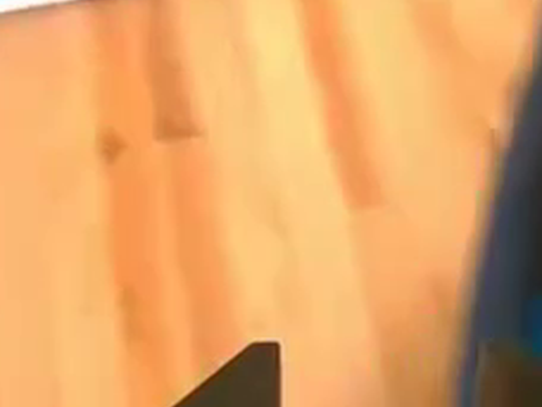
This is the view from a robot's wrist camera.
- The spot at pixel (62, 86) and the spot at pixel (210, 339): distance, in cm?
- 23.9 cm
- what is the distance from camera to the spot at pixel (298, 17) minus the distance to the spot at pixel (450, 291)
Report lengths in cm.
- 10.5 cm
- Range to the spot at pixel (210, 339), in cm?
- 53.4 cm
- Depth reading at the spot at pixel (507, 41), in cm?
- 64.6 cm
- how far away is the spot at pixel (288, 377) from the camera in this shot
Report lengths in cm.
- 52.3 cm
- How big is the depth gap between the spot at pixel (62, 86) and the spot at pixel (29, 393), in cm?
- 10.6 cm
